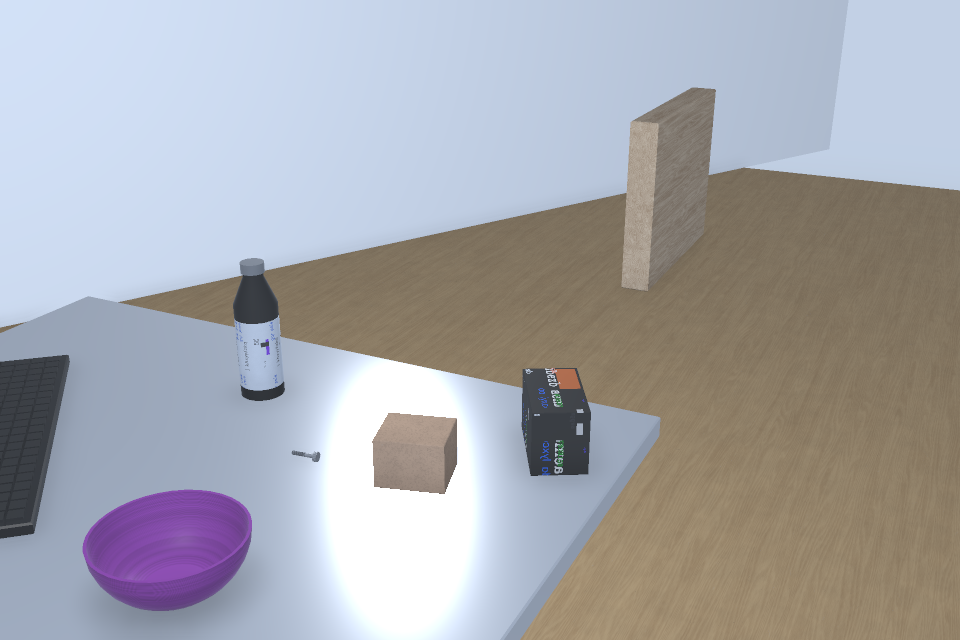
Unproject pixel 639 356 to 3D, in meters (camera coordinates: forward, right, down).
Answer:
(3.132, 0.486, 0.111)

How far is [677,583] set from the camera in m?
2.09

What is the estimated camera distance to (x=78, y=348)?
1.48 meters

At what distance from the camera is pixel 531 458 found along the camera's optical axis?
1.14 meters

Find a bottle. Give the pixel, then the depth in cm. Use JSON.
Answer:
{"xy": [258, 334], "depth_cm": 128.6}

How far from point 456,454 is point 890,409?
2.01 metres

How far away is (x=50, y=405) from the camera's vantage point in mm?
1277

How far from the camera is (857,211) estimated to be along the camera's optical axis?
459.7 centimetres

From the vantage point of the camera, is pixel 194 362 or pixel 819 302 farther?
pixel 819 302

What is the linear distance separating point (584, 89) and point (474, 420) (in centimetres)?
348.8

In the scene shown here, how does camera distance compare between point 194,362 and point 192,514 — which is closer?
point 192,514

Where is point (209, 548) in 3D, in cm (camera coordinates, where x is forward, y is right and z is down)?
(99.8, -26.3, 22.2)

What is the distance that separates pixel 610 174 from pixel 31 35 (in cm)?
258.4

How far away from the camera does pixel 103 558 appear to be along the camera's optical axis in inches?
37.42

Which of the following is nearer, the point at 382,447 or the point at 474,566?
the point at 474,566

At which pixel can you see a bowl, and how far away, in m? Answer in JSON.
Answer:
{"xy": [169, 548], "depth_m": 0.999}

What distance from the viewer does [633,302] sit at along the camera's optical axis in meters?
3.55

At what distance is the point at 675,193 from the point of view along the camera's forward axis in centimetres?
376.3

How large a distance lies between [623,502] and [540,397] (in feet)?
4.23
